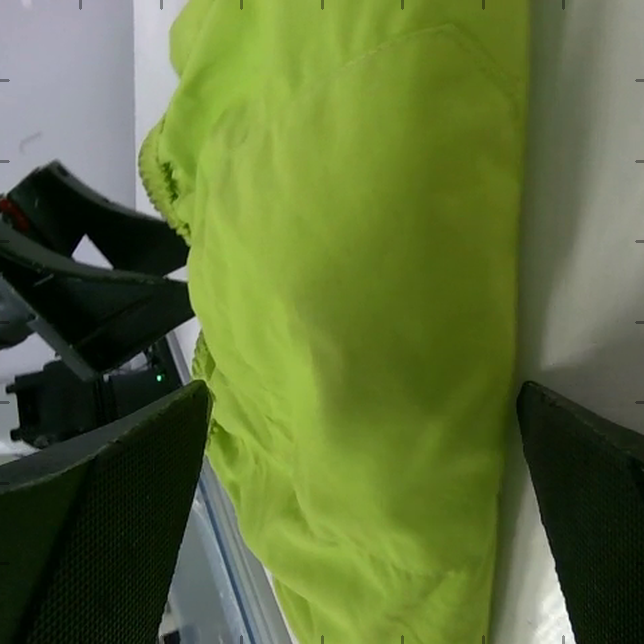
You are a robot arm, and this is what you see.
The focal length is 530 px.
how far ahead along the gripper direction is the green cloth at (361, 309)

1.1 cm

